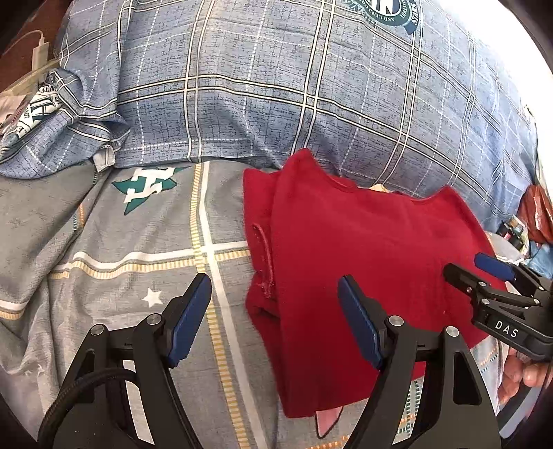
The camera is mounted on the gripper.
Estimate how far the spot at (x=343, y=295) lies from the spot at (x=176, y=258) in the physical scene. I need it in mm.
129 mm
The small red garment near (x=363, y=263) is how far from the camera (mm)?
143 mm
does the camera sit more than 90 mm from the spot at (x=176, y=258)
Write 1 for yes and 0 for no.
1
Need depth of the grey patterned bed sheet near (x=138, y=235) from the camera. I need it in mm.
165 mm
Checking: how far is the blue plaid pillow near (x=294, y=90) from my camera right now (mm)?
215 mm
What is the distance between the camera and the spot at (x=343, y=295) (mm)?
99 mm
